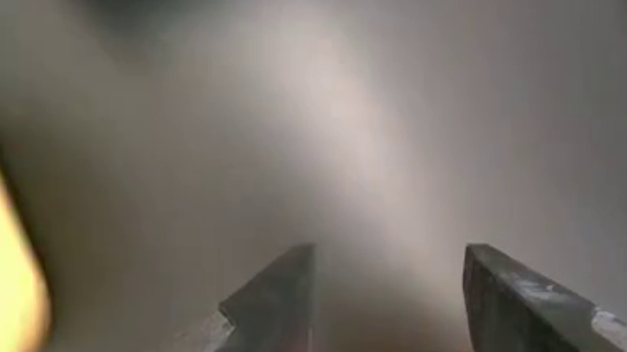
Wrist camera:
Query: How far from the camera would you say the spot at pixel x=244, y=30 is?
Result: 0.282 metres.
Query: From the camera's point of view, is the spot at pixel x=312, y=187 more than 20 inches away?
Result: no
